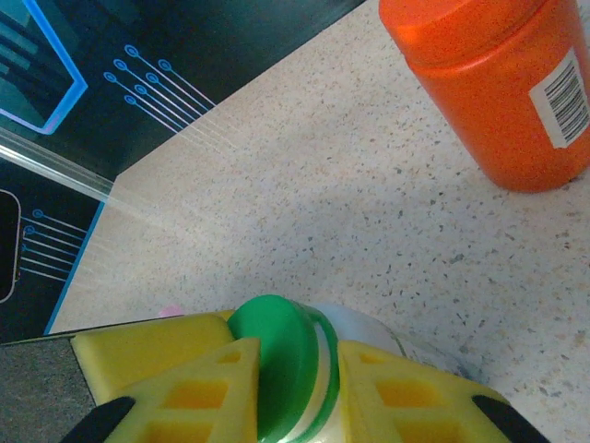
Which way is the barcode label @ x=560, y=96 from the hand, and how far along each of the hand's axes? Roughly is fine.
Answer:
0.09 metres right, 0.06 metres up, 0.06 metres forward
